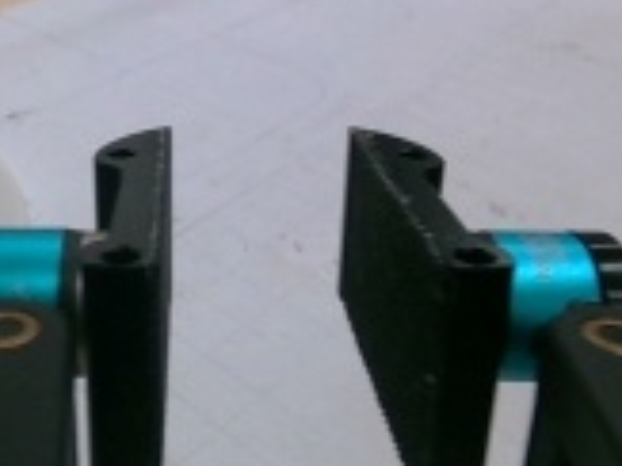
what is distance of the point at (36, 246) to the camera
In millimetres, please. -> 83 mm
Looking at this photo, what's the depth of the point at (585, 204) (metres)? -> 0.381 m
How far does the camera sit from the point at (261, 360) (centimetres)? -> 28.5 cm
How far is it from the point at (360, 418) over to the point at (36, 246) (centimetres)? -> 20.0 cm
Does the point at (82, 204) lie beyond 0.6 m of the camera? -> No
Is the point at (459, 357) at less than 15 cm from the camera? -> Yes
